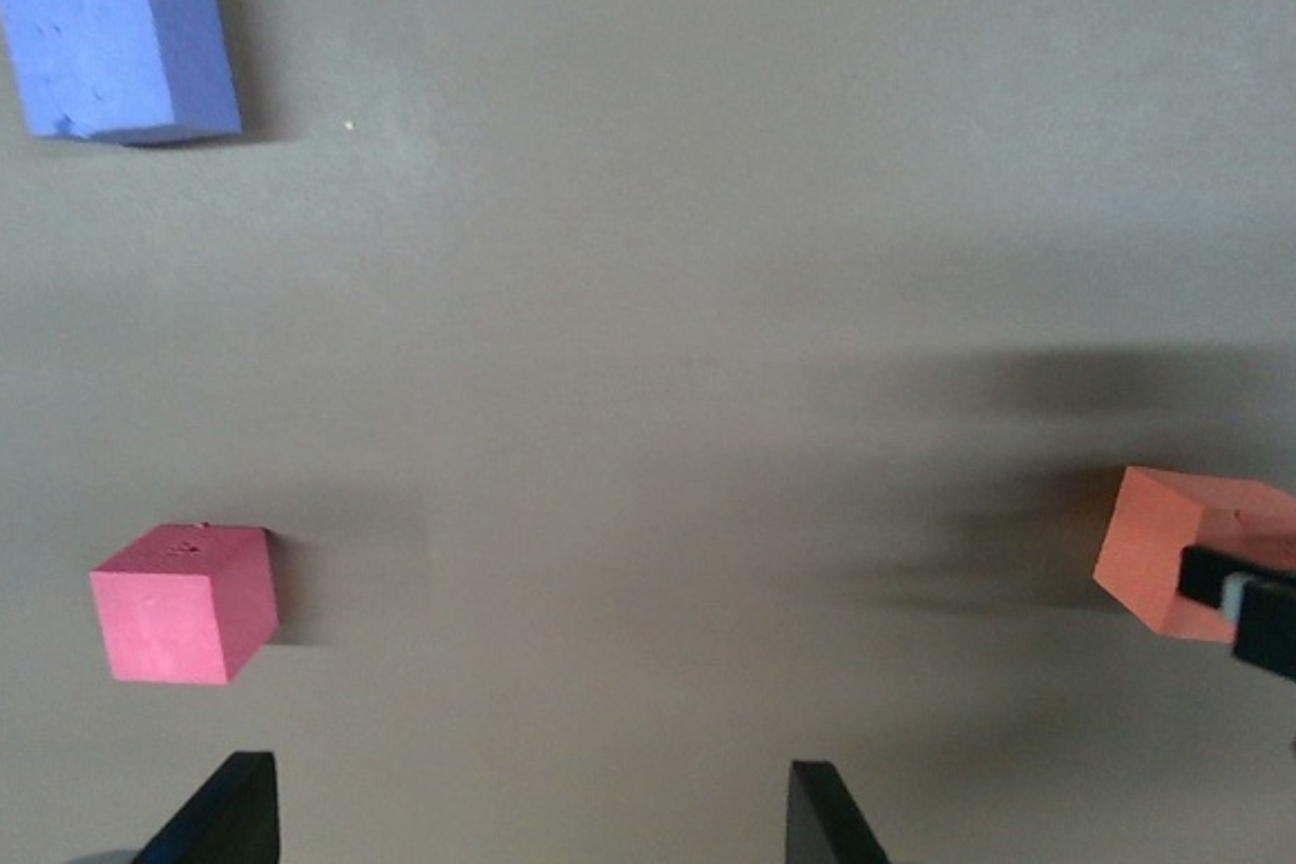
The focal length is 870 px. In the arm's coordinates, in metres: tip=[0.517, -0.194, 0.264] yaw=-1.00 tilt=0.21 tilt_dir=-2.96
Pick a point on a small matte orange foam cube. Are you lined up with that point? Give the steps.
Small matte orange foam cube: pixel (1169, 510)
Where the gripper would land: (611, 450)
Offset right in the picture ≈ 0.245 m
Offset up in the picture ≈ -0.016 m
Picture right, in the arm's axes = (cos(yaw), sin(yaw)) = (cos(-1.00), sin(-1.00)) = (0.540, -0.841)
Picture up, in the arm's axes = (-sin(yaw), cos(yaw)) = (0.841, 0.540)
Move = offset right × picture right + offset up × picture up = 0.245 × (0.540, -0.841) + (-0.016) × (0.841, 0.540) = (0.119, -0.215) m
Target = tip + move = (0.517, -0.194) + (0.119, -0.215) = (0.636, -0.409) m
Length of the move = √(0.119² + (-0.215)²) = 0.246 m
Lined up (within 0.02 m)? 0.246 ≥ 0.02, so no
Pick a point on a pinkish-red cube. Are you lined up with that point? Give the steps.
Pinkish-red cube: pixel (186, 606)
Where the gripper would land: (611, 450)
Offset right in the picture ≈ -0.198 m
Offset up in the picture ≈ -0.063 m
Picture right, in the arm's axes = (cos(yaw), sin(yaw)) = (cos(-1.00), sin(-1.00)) = (0.540, -0.841)
Picture up, in the arm's axes = (-sin(yaw), cos(yaw)) = (0.841, 0.540)
Move = offset right × picture right + offset up × picture up = -0.198 × (0.540, -0.841) + (-0.063) × (0.841, 0.540) = (-0.160, 0.132) m
Target = tip + move = (0.517, -0.194) + (-0.160, 0.132) = (0.357, -0.062) m
Length of the move = √((-0.160)² + 0.132²) = 0.207 m
Lined up (within 0.02 m)? 0.207 ≥ 0.02, so no
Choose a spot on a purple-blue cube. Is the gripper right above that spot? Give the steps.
Purple-blue cube: pixel (117, 36)
Where the gripper would land: (611, 450)
Offset right in the picture ≈ -0.185 m
Offset up in the picture ≈ 0.180 m
Picture right, in the arm's axes = (cos(yaw), sin(yaw)) = (cos(-1.00), sin(-1.00)) = (0.540, -0.841)
Picture up, in the arm's axes = (-sin(yaw), cos(yaw)) = (0.841, 0.540)
Move = offset right × picture right + offset up × picture up = -0.185 × (0.540, -0.841) + 0.180 × (0.841, 0.540) = (0.051, 0.253) m
Target = tip + move = (0.517, -0.194) + (0.051, 0.253) = (0.568, 0.059) m
Length of the move = √(0.051² + 0.253²) = 0.258 m
Lined up (within 0.02 m)? 0.258 ≥ 0.02, so no
